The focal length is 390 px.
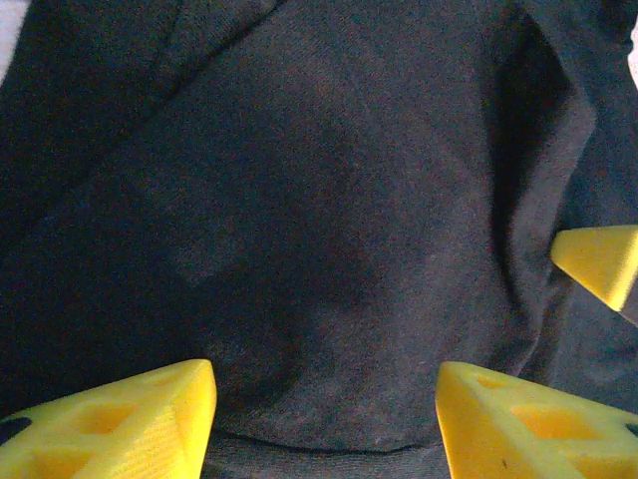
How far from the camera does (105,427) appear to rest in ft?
0.238

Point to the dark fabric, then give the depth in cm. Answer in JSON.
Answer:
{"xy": [328, 199], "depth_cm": 11.7}

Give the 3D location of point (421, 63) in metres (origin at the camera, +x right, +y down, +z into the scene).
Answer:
(0.037, -0.063, 0.139)

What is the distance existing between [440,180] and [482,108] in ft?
0.140

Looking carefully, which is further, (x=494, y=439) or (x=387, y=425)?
(x=387, y=425)

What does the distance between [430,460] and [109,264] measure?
137 mm

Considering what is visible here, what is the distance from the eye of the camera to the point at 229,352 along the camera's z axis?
98mm

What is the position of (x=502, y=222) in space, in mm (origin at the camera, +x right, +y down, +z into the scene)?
(82, -8, 172)

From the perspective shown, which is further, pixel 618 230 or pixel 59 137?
pixel 618 230

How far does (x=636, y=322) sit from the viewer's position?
0.156m

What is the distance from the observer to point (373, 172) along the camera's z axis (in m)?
0.126

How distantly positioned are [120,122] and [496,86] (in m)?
0.151

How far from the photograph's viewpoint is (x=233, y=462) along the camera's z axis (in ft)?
0.328

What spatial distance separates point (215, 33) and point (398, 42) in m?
0.067

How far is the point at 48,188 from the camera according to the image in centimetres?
7.6

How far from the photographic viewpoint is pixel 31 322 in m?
0.075

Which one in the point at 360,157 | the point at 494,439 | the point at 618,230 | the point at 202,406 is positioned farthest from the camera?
the point at 618,230

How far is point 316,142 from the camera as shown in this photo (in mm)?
114
